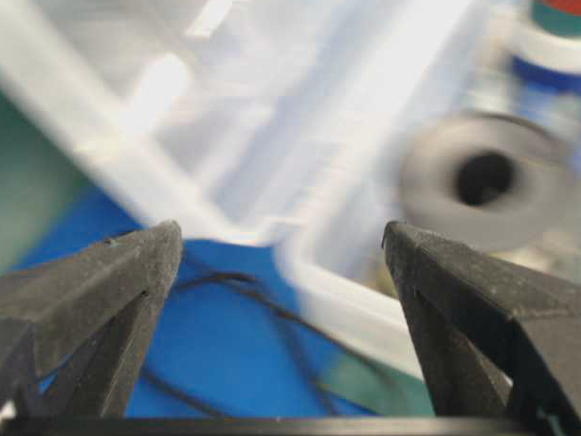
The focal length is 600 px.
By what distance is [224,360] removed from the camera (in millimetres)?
313

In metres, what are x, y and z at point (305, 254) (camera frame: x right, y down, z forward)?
(0.006, 0.015, 0.251)

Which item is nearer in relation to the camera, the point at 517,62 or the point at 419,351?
the point at 419,351

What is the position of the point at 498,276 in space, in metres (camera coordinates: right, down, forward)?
(0.039, 0.011, 0.113)

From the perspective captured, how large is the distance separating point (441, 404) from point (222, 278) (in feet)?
0.71

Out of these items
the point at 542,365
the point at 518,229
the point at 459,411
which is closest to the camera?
the point at 542,365

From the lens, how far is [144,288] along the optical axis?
0.453ft

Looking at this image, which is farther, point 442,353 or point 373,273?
point 373,273

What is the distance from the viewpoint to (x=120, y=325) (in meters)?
0.14

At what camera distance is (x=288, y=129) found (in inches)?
15.68

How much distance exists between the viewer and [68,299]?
0.328 ft

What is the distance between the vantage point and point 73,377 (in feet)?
0.42

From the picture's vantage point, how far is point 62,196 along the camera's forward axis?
35.9 cm

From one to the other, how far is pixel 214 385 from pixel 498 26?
12.17 inches

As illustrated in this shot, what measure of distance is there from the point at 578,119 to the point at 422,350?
30.4 cm

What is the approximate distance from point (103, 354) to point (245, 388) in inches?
7.18

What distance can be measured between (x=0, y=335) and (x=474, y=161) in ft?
0.73

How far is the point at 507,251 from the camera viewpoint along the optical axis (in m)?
0.24

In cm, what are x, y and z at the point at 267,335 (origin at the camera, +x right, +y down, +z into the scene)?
(-1.2, 6.2, 31.9)

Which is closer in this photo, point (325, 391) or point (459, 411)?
point (459, 411)

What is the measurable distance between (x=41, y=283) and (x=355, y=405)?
0.717 feet

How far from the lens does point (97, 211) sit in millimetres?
361

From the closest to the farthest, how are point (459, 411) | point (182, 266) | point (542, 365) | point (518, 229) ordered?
point (542, 365), point (459, 411), point (518, 229), point (182, 266)
